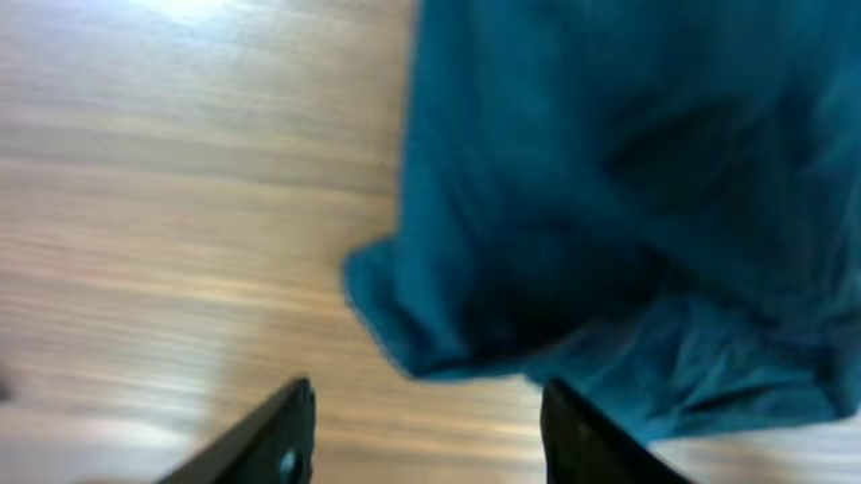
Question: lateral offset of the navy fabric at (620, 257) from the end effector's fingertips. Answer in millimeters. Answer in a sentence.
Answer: With respect to the gripper tips, the lateral displacement of the navy fabric is 78mm right.

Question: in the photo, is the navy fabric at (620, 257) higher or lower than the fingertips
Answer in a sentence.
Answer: The navy fabric at (620, 257) is higher in the photo.

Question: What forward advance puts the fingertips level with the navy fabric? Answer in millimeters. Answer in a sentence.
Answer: Measured along the approach axis, the fingertips are short of the navy fabric by 88mm.

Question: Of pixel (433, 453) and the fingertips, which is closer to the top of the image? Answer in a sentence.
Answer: The fingertips are closer to the top edge than pixel (433, 453).

